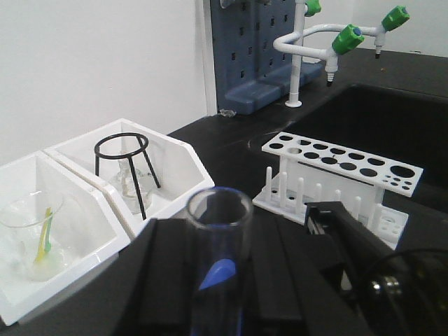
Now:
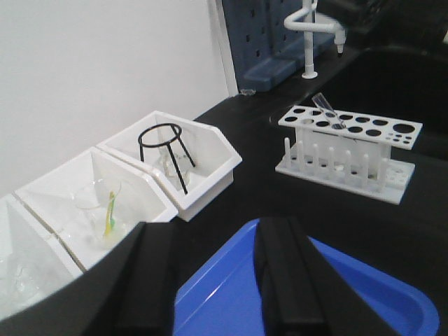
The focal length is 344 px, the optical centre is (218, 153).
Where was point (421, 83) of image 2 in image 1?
[404, 127]
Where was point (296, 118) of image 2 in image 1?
[282, 146]
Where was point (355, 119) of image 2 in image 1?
[348, 154]
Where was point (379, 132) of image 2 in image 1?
[375, 173]
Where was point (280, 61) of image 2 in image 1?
[264, 85]
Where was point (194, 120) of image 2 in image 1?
[167, 134]
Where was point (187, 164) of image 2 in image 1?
[151, 183]
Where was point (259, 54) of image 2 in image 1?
[243, 75]
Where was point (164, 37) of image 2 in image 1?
[144, 39]
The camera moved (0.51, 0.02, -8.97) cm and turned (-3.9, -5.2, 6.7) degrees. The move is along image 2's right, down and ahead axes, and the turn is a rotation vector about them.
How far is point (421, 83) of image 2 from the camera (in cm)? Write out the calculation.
In image 1: (404, 127)
Lens distortion: small
Corrected for the turn = (404, 127) rotated by (3.9, 5.2, -6.7) degrees = (443, 76)
Parallax in x = 443 − 421 = 22 px
Pixels from centre = 443 − 218 = 225 px
Depth = (focal length × move right − pixels from centre × move ahead) ÷ parallax = (344 × 0.51 − 225 × (-8.97)) ÷ 22 = (175.44 − (-2018.25)) ÷ 22 = 2193.69 ÷ 22 = 99.7 cm
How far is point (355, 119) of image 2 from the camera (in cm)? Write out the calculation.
In image 1: (348, 154)
Lens distortion: small
Corrected for the turn = (348, 154) rotated by (3.9, 5.2, -6.7) degrees = (383, 112)
Parallax in x = 383 − 355 = 28 px
Pixels from centre = 383 − 218 = 165 px
Depth = (focal length × move right − pixels from centre × move ahead) ÷ parallax = (344 × 0.51 − 165 × (-8.97)) ÷ 28 = (175.44 − (-1480.05)) ÷ 28 = 1655.49 ÷ 28 = 59.1 cm
